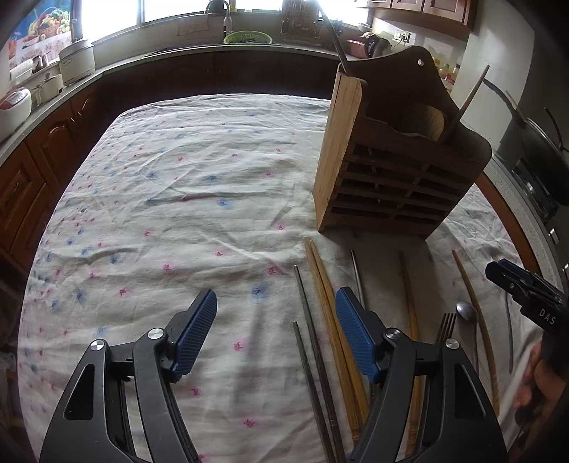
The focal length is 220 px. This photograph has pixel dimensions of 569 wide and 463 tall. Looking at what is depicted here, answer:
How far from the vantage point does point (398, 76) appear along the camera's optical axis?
0.420ft

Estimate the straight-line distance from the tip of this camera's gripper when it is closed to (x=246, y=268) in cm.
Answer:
4.8

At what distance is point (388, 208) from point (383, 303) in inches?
3.25

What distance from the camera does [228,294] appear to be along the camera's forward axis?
0.16 metres

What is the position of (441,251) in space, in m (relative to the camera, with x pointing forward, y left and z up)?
(0.205, -0.199, -0.021)

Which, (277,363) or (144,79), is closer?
(277,363)

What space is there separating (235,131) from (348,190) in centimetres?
21.2

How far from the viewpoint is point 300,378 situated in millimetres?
126

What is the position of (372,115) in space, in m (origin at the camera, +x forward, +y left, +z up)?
(0.155, -0.085, 0.101)

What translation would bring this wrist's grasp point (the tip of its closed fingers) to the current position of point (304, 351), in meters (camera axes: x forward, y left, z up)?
(0.007, -0.022, -0.048)

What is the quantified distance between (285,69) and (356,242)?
120.1 centimetres

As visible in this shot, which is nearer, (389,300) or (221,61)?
(389,300)

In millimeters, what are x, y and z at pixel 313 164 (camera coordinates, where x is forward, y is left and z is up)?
(265, -50, 87)

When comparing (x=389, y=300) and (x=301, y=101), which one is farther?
(x=301, y=101)

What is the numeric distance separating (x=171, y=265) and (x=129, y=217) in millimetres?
80

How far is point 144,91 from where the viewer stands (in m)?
0.92

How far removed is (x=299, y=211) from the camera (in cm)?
21.5

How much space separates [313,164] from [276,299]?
180 millimetres

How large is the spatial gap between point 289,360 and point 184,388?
0.249 ft

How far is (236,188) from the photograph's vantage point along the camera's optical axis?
0.739 ft

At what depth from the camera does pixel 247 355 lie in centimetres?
13.2

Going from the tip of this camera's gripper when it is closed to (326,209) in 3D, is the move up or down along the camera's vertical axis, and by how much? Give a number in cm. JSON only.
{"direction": "up", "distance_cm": 5.5}

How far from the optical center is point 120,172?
0.23 m

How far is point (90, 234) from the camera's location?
173 mm

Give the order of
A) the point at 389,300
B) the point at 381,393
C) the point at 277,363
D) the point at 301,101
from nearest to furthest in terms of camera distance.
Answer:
1. the point at 381,393
2. the point at 277,363
3. the point at 389,300
4. the point at 301,101

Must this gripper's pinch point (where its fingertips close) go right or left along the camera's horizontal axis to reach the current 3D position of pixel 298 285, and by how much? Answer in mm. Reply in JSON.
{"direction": "right", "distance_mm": 20}

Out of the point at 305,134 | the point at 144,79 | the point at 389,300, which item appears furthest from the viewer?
the point at 144,79
